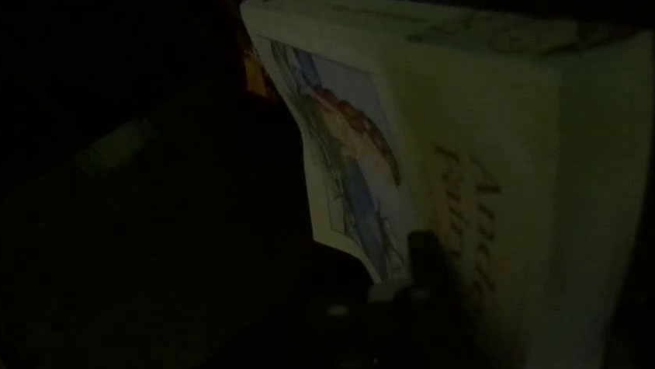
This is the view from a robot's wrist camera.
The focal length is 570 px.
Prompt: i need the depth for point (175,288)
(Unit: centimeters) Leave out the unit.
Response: 37.9

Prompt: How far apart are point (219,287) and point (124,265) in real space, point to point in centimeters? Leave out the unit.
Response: 6.1

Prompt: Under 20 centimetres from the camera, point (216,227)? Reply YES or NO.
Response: NO

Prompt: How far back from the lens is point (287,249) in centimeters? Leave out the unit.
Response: 40.1

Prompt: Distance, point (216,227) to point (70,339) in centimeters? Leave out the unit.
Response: 10.9

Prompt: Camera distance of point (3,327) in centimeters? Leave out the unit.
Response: 35.2

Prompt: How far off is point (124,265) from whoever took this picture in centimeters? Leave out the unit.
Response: 36.9

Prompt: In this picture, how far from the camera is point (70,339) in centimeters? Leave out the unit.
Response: 36.1

